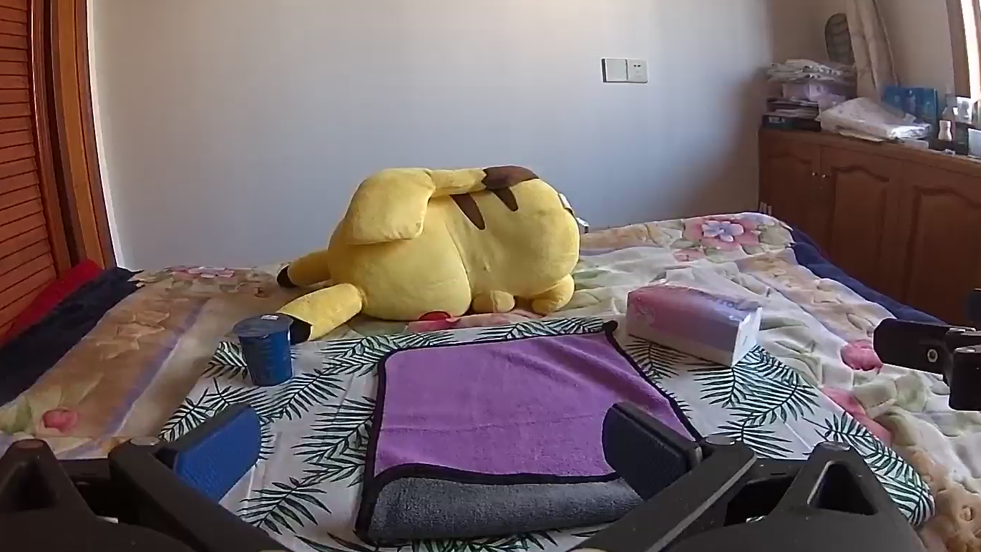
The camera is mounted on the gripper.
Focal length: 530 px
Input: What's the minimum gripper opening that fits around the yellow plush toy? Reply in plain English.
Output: Probably around 0.208 m.
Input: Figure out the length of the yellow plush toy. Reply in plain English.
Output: Looks like 0.371 m.
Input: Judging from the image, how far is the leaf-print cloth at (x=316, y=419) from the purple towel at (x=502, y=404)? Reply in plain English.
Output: The distance is about 0.179 m.
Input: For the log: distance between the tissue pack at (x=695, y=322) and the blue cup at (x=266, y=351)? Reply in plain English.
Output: Roughly 0.472 m.
